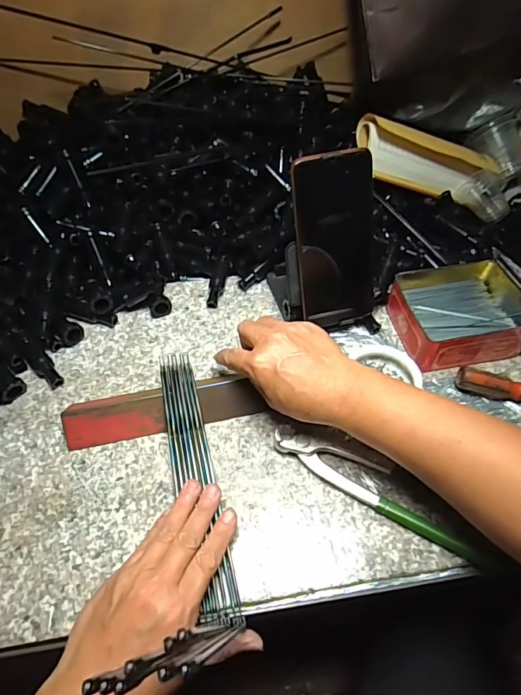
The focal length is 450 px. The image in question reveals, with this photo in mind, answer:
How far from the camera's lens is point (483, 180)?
23.54 inches

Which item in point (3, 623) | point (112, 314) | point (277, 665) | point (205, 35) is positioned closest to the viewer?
point (3, 623)

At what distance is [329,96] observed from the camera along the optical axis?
2.103ft

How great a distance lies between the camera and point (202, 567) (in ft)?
1.049

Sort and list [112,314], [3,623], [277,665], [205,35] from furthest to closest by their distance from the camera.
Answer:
1. [277,665]
2. [205,35]
3. [112,314]
4. [3,623]

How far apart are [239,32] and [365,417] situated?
51.7 centimetres

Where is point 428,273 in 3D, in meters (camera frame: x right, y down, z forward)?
(0.184, -0.081, 0.488)

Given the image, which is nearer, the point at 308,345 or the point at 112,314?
the point at 308,345

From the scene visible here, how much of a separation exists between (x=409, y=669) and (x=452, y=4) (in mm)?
696

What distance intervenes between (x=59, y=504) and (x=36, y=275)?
0.260 meters

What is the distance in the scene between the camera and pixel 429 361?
1.467 feet

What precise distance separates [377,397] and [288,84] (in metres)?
0.494

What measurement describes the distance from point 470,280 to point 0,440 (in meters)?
0.520

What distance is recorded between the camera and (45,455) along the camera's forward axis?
0.406 meters

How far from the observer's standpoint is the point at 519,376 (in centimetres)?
45.5

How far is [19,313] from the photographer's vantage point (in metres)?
0.486

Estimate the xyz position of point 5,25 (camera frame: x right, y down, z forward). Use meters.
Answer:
(-0.305, -0.384, 0.532)

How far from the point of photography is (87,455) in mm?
405

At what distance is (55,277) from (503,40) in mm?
646

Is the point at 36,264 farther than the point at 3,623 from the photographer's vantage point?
Yes

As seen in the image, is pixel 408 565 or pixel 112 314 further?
pixel 112 314

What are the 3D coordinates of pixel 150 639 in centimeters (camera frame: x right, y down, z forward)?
(-7.0, 18.7, 28.6)

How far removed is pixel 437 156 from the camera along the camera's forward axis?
0.583m
